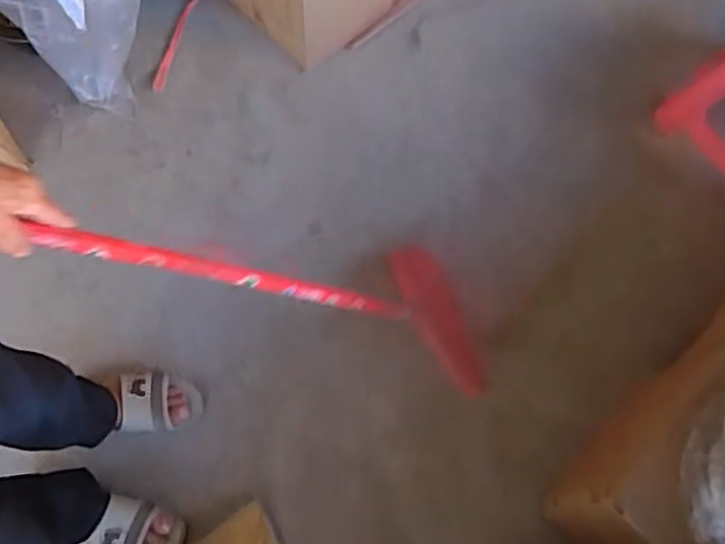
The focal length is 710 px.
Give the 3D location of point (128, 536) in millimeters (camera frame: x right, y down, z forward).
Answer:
(-397, 444, 1167)

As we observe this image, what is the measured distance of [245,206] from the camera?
1.415m

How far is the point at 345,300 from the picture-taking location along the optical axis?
41.07 inches

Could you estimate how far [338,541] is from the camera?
121.7 cm

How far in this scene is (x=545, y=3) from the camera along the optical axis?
62.88 inches

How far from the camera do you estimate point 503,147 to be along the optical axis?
145.3 centimetres

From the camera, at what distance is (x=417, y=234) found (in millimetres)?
1392

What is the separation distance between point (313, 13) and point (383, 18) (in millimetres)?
222

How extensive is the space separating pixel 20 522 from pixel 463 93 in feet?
3.754

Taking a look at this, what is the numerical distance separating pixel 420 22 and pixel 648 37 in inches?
19.01

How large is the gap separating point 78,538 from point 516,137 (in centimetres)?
109.4

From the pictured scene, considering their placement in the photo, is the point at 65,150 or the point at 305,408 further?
the point at 65,150

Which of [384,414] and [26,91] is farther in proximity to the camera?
[26,91]

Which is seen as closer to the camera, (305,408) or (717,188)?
(305,408)

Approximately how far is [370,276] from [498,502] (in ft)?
1.436

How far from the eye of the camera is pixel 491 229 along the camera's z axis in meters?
1.412

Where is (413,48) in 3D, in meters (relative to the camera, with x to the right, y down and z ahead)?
(0.101, -0.480, 1.522)

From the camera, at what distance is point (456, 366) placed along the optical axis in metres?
1.251

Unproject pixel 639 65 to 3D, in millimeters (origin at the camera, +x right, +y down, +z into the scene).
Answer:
(565, -432, 1525)

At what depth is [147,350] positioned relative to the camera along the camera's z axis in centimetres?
124.2

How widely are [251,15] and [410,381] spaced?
869 mm
